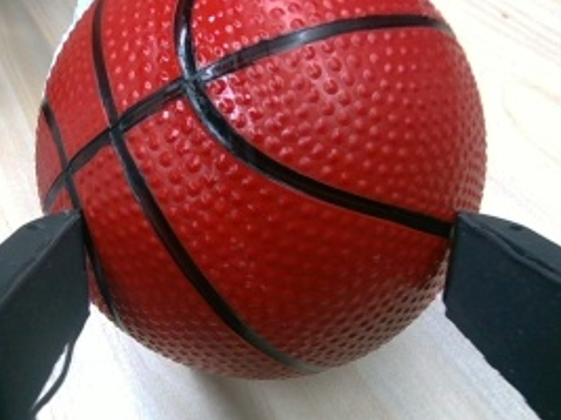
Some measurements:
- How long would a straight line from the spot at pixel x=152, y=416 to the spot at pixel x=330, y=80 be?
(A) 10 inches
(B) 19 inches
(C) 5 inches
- (C)
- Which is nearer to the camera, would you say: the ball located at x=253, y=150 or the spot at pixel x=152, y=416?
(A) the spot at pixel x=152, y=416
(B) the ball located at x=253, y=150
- (B)
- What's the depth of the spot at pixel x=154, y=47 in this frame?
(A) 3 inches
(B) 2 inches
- (A)
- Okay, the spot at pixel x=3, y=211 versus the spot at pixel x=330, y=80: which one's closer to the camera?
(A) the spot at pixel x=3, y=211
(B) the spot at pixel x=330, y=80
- (B)
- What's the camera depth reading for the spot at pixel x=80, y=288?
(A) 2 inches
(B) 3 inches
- (B)
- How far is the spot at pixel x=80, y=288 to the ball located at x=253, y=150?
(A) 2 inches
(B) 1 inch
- (A)
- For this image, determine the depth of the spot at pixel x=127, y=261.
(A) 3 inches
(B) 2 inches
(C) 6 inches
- (A)
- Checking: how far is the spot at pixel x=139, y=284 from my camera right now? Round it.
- 3 inches
